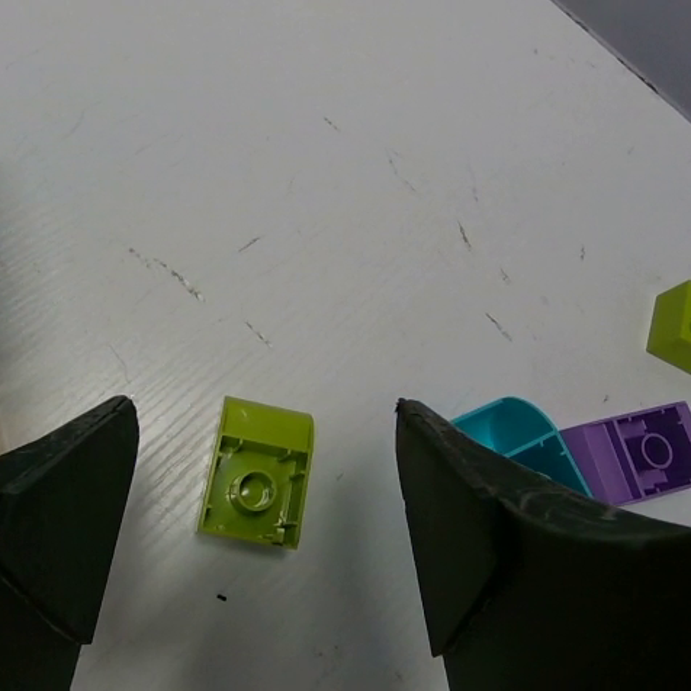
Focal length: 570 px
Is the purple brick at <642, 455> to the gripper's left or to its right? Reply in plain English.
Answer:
The purple brick at <642, 455> is positioned to the gripper's right.
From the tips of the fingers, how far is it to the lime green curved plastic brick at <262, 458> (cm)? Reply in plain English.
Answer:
The gap between the jaw tips and the lime green curved plastic brick at <262, 458> is about 4.6 cm.
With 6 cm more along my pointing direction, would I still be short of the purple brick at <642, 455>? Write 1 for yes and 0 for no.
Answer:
0
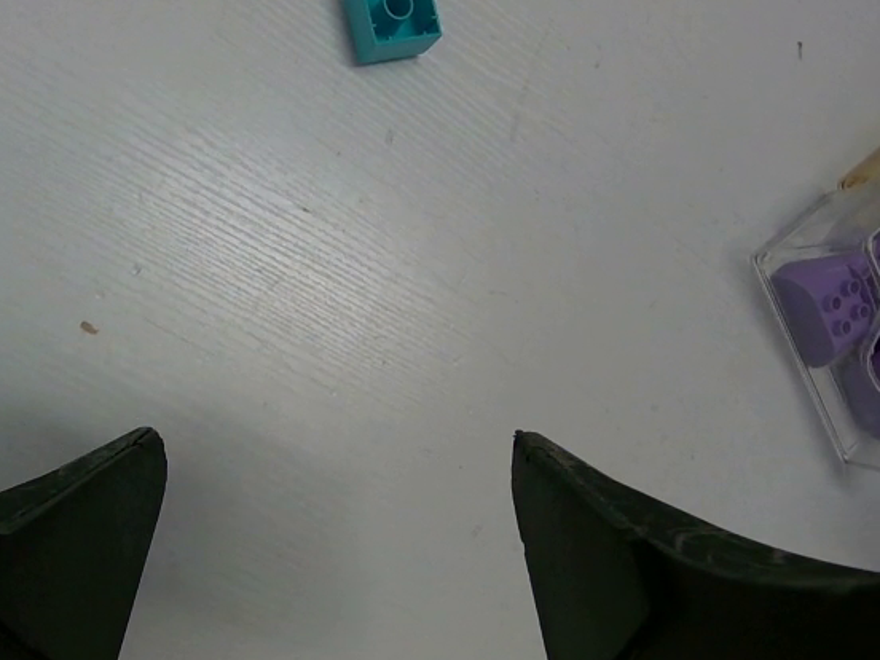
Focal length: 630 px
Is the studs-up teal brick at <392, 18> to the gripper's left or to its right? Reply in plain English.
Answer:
The studs-up teal brick at <392, 18> is positioned to the gripper's right.
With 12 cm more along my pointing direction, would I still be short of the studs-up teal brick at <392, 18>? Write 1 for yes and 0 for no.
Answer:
1
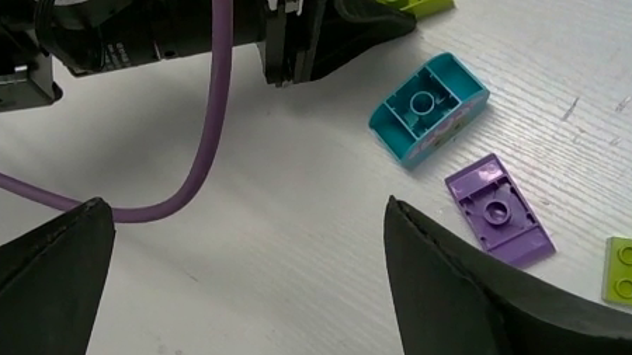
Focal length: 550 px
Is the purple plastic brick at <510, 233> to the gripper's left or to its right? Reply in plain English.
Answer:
The purple plastic brick at <510, 233> is positioned to the gripper's right.
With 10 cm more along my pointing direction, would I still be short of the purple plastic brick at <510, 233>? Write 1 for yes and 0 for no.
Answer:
0
